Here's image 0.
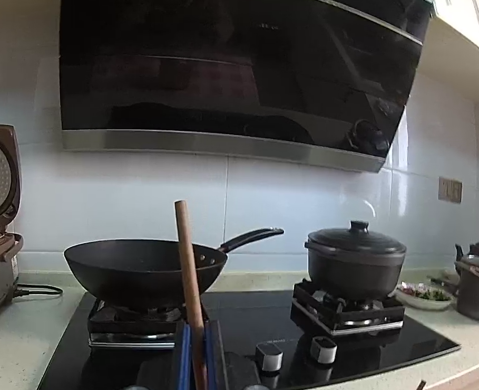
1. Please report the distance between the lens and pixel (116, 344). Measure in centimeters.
47.6 centimetres
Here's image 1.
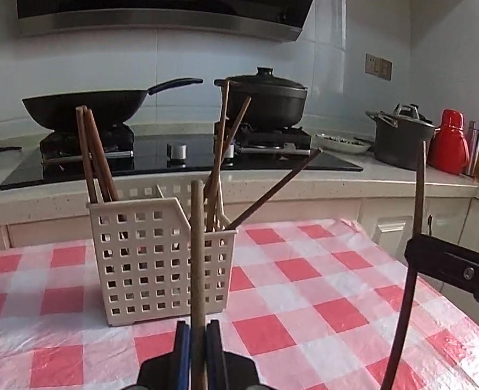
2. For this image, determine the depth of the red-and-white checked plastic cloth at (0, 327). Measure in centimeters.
28.4 centimetres
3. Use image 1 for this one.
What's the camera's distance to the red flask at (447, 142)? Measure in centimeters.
103.1 centimetres
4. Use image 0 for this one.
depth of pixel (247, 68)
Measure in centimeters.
71.9 centimetres
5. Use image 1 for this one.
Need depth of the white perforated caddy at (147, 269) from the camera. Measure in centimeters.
31.3 centimetres
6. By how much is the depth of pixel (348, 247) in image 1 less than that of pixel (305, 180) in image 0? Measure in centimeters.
41.7 centimetres
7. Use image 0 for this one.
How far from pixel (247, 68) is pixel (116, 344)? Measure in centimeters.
63.7 centimetres
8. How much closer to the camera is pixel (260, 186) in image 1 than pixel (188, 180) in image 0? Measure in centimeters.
30.0 centimetres
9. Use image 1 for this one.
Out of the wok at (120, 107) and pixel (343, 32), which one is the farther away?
pixel (343, 32)
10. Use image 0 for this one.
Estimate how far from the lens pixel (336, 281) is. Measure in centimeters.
64.2 centimetres
